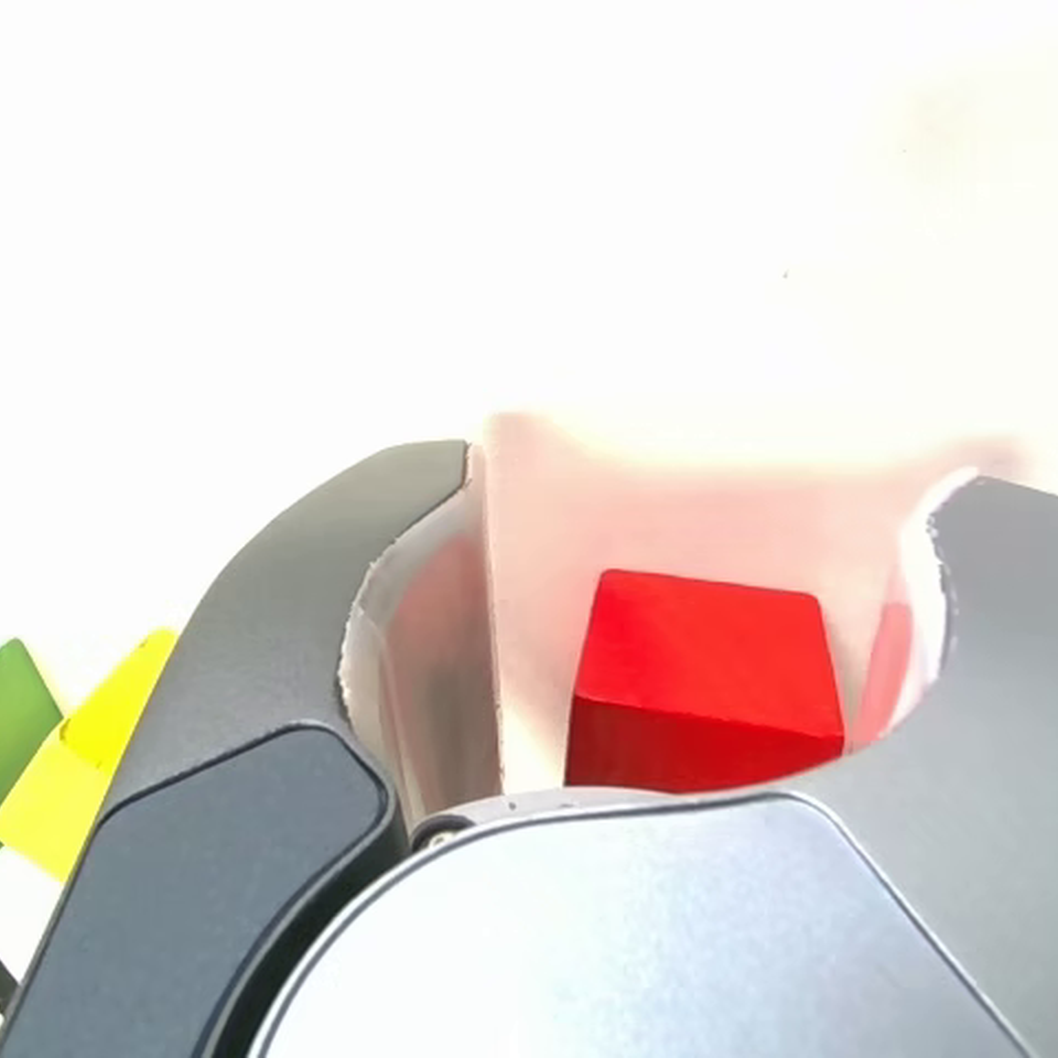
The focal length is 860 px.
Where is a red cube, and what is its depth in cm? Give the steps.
Pixel: (699, 682)
Opposite edges: (577, 676), (839, 695)
Size in the image = √((839 − 577)² + (695 − 676)²) = 263 px
Real size ≈ 4.0 cm
Depth = focal length × real size ÷ size in the image = 860 × 4.0 ÷ 263 = 13.1 cm
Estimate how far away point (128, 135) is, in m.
0.149
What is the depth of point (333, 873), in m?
0.062
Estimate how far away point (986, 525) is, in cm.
8.5
